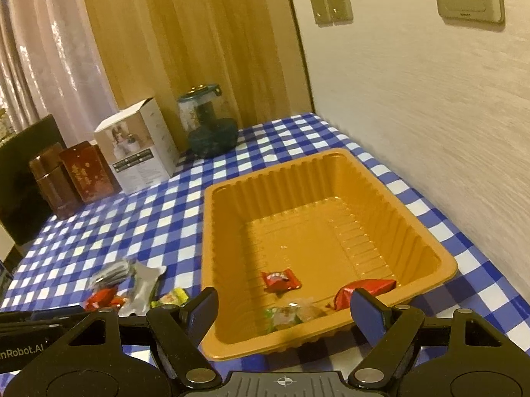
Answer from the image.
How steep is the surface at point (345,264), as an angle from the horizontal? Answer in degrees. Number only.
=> 1
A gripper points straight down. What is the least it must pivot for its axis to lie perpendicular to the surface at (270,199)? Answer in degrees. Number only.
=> 75
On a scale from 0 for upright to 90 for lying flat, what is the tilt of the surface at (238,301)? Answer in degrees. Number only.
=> 18
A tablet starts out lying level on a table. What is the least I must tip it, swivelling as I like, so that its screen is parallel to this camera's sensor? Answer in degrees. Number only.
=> 58
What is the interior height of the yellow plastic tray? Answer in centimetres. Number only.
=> 6.4
